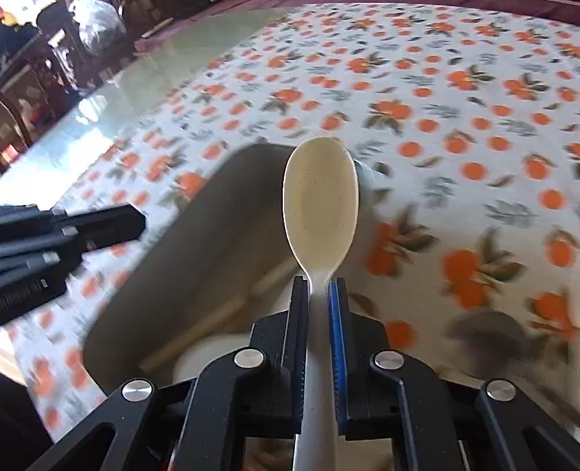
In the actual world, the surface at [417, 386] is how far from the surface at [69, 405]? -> 290 mm
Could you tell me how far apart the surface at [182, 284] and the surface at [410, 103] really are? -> 283 mm
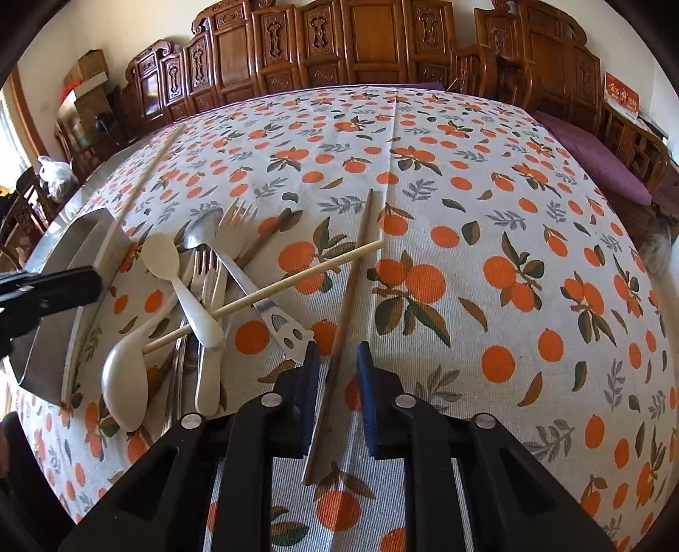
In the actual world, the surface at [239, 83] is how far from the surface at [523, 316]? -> 1498 mm
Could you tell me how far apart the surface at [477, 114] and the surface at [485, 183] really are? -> 251 mm
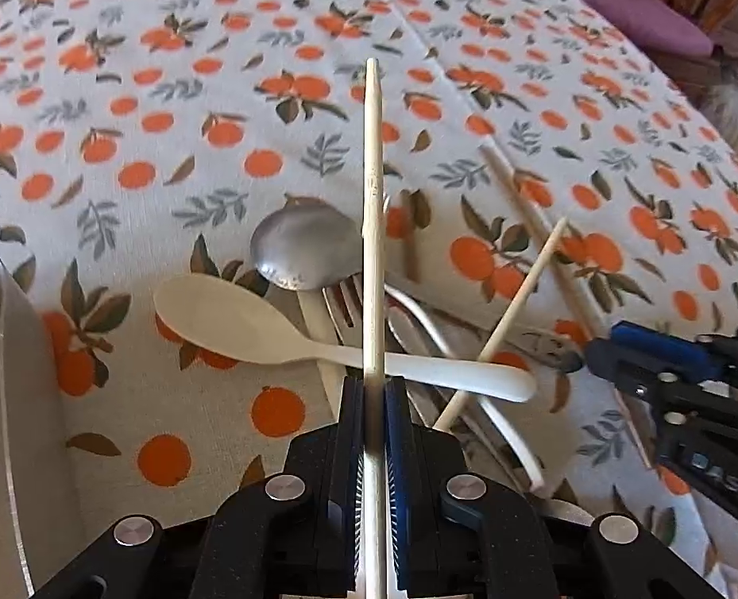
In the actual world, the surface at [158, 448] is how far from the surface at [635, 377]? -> 196 mm
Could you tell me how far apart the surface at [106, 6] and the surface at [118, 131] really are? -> 198 mm
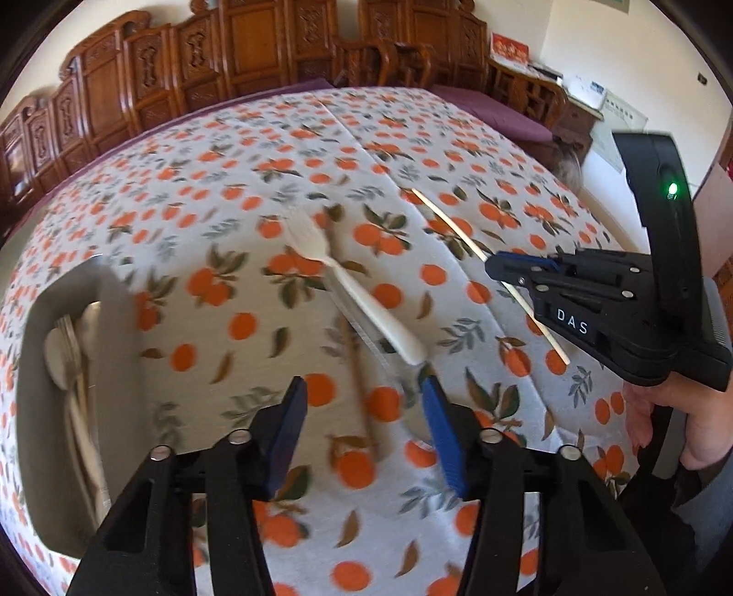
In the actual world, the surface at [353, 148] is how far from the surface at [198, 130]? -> 330 mm
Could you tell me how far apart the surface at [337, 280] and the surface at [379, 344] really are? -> 57 mm
